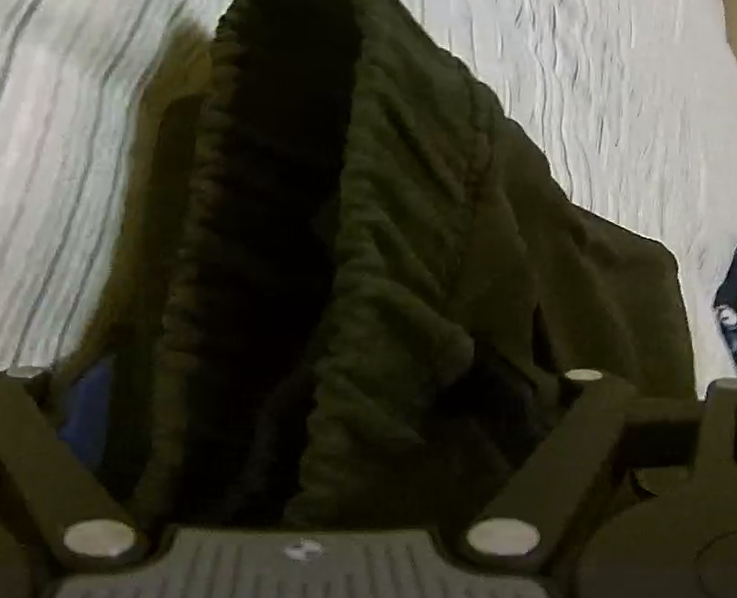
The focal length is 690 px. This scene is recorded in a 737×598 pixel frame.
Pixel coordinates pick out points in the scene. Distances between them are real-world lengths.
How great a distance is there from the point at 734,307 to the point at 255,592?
70.8 cm

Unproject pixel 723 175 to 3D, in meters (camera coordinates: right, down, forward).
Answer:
(0.410, -0.126, 0.718)

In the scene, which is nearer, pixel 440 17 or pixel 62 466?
pixel 62 466

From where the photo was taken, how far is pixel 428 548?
0.07 metres

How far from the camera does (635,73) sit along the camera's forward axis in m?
0.49

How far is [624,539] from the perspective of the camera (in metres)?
0.07

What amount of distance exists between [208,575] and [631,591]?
3.9 cm

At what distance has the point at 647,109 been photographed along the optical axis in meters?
0.51

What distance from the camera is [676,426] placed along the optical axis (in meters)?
0.09

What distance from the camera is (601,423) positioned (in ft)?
0.29

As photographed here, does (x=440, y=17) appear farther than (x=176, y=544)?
Yes

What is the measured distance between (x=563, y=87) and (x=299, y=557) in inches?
13.90

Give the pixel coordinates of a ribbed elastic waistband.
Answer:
[316,177]

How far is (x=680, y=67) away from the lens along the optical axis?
637mm

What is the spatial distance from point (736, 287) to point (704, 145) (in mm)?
154

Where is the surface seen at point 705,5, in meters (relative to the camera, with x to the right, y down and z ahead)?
(0.509, -0.407, 0.878)

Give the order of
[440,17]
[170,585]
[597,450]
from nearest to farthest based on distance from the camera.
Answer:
[170,585] → [597,450] → [440,17]

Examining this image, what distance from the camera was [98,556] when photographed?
0.06 metres
